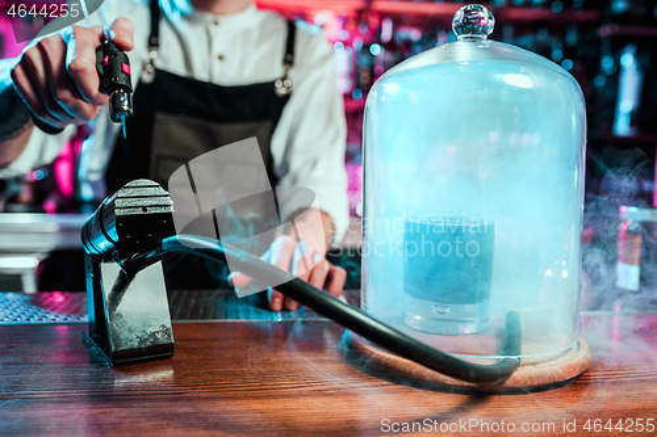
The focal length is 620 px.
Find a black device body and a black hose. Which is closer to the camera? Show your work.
Black device body: at (114, 79), depth ~ 75.7 cm
Black hose: at (344, 310), depth ~ 55.1 cm
Compare the depths: 55.1 < 75.7
Closer: black hose
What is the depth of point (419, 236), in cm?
72.5
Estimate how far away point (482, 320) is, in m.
0.738
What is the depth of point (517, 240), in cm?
75.8
